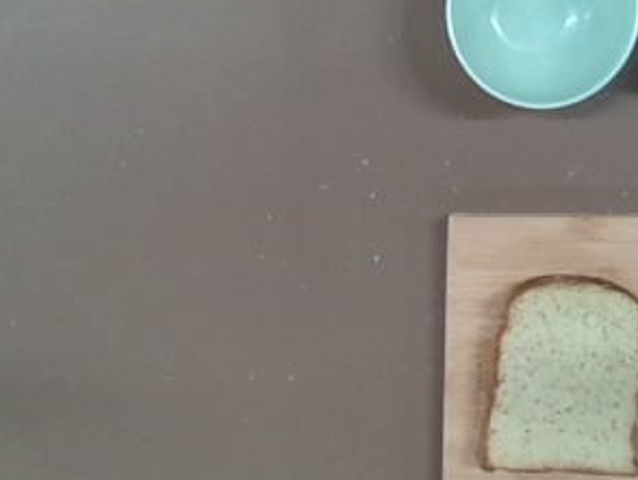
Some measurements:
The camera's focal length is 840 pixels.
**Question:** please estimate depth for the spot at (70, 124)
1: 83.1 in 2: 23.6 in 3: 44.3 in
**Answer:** 2

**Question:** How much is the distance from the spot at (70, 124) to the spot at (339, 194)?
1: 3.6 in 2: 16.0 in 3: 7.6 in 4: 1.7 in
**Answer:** 3

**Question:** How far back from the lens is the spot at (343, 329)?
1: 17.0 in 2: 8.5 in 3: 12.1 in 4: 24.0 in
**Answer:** 4

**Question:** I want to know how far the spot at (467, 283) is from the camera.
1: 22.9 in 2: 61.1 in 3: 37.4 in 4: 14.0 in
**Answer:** 1

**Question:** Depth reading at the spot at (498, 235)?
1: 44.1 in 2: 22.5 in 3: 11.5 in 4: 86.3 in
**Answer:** 2

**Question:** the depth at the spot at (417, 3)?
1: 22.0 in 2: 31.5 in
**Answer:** 1

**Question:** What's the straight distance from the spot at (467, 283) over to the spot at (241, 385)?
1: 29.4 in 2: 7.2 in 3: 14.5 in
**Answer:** 2

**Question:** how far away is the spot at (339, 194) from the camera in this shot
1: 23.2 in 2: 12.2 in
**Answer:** 1

